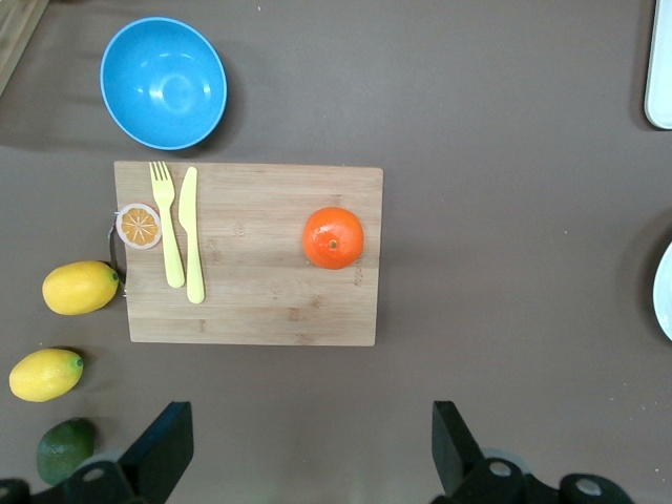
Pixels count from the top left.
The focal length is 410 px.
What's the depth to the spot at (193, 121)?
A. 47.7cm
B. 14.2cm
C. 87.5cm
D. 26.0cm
A
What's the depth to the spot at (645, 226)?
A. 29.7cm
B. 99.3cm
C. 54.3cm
C
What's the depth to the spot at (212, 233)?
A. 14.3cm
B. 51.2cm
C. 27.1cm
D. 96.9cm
B
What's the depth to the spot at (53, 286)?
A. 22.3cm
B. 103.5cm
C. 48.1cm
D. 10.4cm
C
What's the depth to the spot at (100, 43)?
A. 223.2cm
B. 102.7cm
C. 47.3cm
C
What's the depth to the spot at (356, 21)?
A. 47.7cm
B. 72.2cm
A
